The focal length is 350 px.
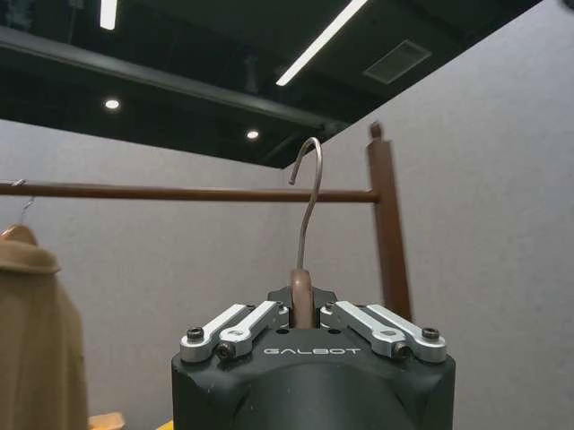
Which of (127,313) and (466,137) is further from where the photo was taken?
(127,313)

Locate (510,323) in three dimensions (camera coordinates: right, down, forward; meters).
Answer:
(0.628, 0.296, 0.961)

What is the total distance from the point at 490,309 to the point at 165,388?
1348 mm

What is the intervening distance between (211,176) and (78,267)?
2.539 ft

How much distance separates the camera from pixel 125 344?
1.518 metres

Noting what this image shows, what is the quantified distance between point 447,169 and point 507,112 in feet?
0.769

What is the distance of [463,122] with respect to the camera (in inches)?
44.72

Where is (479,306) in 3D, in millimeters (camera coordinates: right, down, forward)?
(580, 267, 1032)

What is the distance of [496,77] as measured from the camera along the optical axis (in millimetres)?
1064

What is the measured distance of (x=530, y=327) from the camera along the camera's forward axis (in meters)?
0.923

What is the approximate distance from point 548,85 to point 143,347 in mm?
1748

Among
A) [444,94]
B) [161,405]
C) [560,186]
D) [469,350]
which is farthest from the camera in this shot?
[161,405]

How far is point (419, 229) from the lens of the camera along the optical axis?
1.232 metres

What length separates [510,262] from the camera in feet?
3.196

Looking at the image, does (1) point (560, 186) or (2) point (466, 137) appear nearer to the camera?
(1) point (560, 186)

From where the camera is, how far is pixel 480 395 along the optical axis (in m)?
1.009

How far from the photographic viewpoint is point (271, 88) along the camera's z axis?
364.0 centimetres
